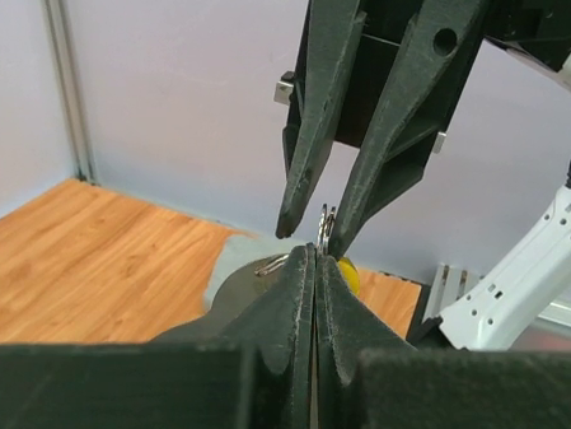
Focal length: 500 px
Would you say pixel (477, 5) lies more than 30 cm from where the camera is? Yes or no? No.
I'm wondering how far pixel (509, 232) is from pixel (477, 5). 66.5 cm.
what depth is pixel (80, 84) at 94.3 cm.
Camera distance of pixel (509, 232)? 75.2 cm.
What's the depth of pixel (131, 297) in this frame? 73.8 cm.
